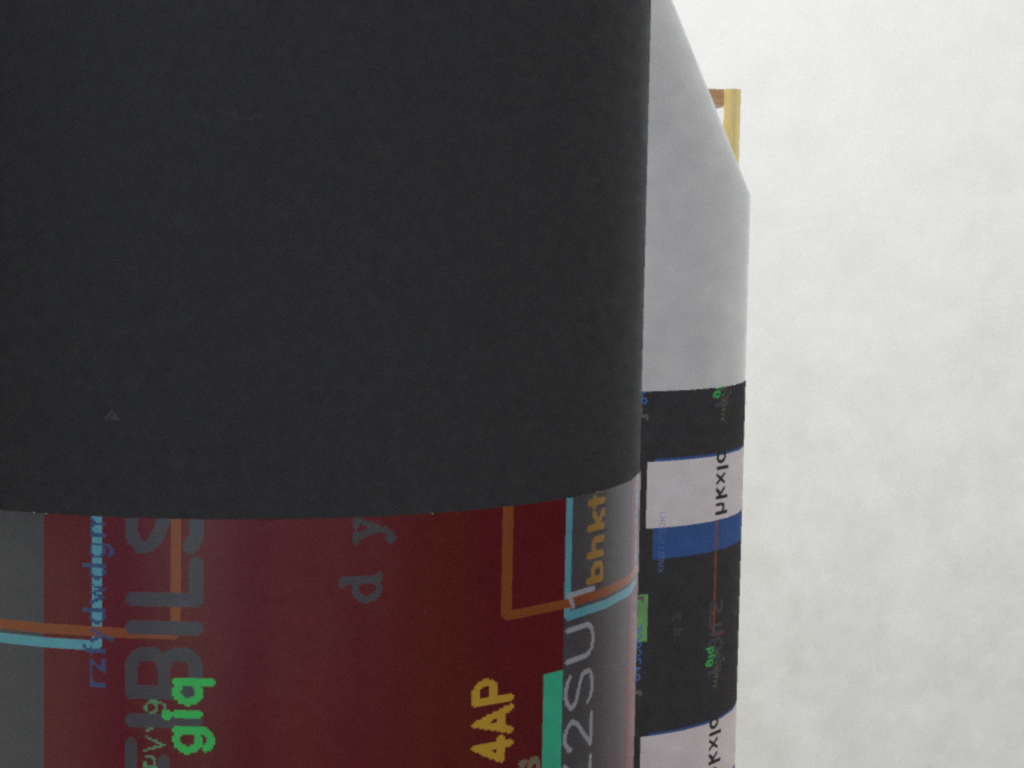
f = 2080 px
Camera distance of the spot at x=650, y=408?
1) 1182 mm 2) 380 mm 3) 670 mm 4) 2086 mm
2) 380 mm
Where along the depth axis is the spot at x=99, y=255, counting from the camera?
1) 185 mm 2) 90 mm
1) 185 mm
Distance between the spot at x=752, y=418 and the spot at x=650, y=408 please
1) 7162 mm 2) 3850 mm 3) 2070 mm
3) 2070 mm
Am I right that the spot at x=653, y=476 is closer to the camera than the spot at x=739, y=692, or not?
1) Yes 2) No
1) Yes
